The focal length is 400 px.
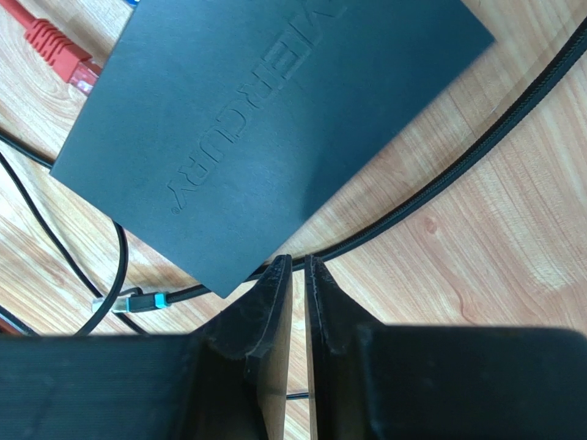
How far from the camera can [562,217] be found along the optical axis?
0.578 feet

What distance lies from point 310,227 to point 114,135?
0.10 metres

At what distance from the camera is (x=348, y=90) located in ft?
0.46

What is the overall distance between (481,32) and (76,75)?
0.15 m

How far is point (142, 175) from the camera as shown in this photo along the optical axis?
17.1 centimetres

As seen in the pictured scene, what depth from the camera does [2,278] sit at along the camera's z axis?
0.25m

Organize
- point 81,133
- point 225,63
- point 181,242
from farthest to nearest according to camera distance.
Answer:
point 181,242 → point 81,133 → point 225,63

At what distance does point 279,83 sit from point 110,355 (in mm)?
126

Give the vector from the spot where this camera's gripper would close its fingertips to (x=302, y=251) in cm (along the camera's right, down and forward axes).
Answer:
(0.3, 0.0, 5.8)

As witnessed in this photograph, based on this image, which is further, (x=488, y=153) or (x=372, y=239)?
(x=372, y=239)

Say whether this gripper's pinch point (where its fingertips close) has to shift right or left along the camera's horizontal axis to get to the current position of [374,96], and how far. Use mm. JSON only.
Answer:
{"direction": "right", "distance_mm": 28}

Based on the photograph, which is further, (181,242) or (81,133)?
(181,242)

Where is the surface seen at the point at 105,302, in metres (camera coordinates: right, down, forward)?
(-0.108, 0.047, 0.226)

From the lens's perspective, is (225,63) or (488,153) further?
(488,153)

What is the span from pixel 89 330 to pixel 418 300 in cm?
19.3

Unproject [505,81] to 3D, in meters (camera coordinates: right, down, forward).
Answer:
(0.084, -0.055, 0.153)

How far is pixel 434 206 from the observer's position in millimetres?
183

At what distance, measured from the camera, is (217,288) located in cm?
19.6

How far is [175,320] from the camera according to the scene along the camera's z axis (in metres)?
0.25

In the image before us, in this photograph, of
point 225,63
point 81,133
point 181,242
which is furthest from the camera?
point 181,242

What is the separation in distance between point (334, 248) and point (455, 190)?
0.06 metres

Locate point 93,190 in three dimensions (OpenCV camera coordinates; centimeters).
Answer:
(-9.0, -1.3, 17.8)

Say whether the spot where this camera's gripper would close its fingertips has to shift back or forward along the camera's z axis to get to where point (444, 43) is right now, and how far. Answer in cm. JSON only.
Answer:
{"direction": "back", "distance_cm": 2.0}

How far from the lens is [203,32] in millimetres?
138

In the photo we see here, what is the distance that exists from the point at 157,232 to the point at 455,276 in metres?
0.15

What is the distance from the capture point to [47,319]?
0.874ft

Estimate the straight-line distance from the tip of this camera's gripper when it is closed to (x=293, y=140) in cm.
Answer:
4.8
